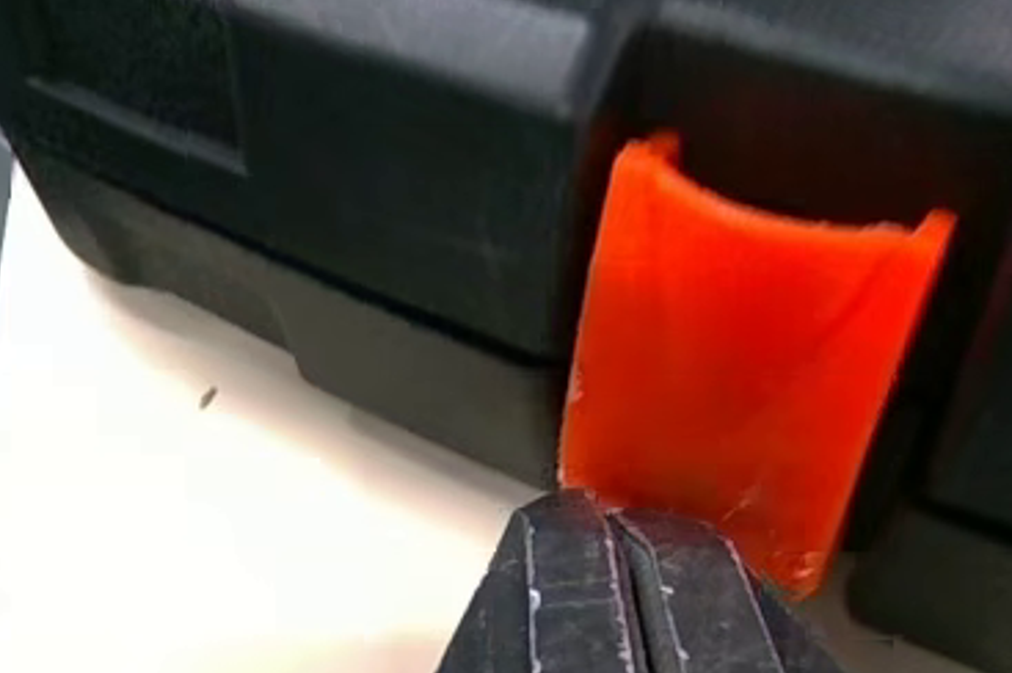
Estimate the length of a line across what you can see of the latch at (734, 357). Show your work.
Actual span ≈ 2.6 cm
Edges: (582, 307), (883, 407)
Span in the image = √((883 - 582)² + (407 - 307)²) = 317 px
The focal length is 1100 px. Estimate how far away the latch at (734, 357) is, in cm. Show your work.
Distance from the camera = focal length · actual span / span in the image = 1100 · 2.6 / 317 = 9.0 cm
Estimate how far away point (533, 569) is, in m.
0.078
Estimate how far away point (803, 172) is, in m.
0.087
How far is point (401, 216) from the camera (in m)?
0.101
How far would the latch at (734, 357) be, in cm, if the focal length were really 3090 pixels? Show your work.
Distance from the camera = focal length · actual span / span in the image = 3090 · 2.6 / 317 = 25.3 cm
